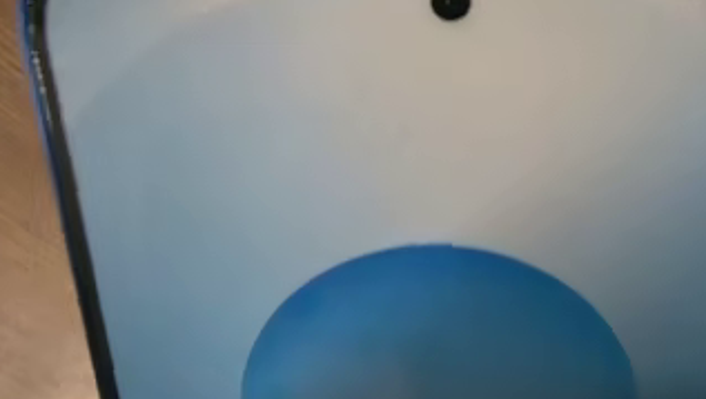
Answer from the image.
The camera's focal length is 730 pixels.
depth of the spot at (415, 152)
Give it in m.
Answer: 0.067 m
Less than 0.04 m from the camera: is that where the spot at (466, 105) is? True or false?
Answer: false
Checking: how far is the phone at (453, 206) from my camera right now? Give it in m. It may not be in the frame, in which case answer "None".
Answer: 0.068 m
